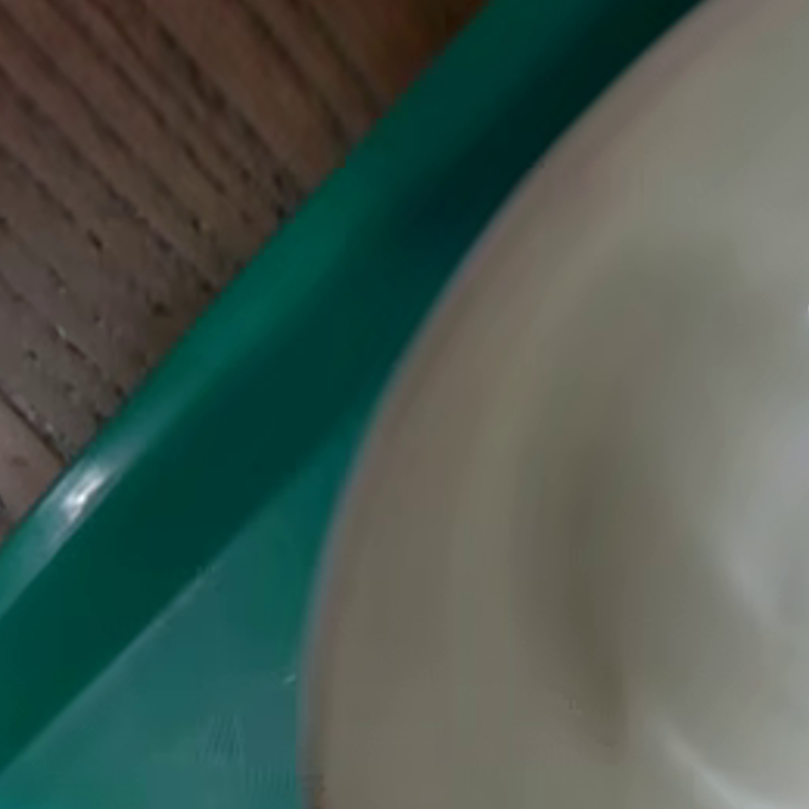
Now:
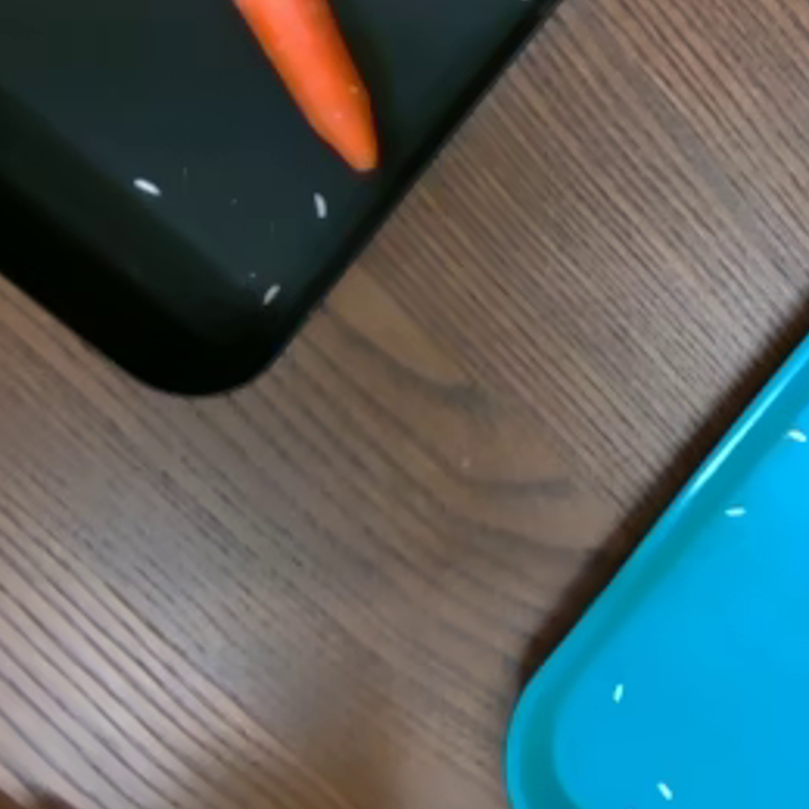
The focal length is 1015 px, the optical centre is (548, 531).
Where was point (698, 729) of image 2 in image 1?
out of view
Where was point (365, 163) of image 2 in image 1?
out of view
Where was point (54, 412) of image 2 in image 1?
out of view
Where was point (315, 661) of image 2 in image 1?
out of view
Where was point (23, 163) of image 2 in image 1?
out of view
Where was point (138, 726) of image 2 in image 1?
out of view
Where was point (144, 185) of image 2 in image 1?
out of view
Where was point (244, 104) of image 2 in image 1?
out of view
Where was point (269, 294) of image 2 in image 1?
out of view
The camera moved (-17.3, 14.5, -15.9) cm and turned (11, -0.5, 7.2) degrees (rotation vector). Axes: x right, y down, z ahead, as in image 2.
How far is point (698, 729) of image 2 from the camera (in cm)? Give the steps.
In image 1: out of view, so can't triangulate
Depth by eye ≈ 31.0 cm
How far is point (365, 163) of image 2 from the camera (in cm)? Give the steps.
In image 1: out of view, so can't triangulate
Depth by eye ≈ 25.5 cm
